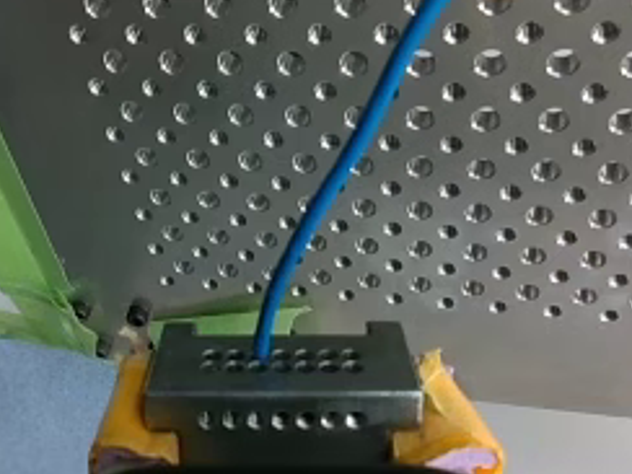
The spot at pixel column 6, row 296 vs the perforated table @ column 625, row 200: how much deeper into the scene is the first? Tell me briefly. By about 4.5 in.
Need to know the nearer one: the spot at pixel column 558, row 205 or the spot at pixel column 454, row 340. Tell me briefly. Should be the spot at pixel column 558, row 205.
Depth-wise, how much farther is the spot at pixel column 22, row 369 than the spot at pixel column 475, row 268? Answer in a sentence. The spot at pixel column 22, row 369 sits 4.9 in further back.
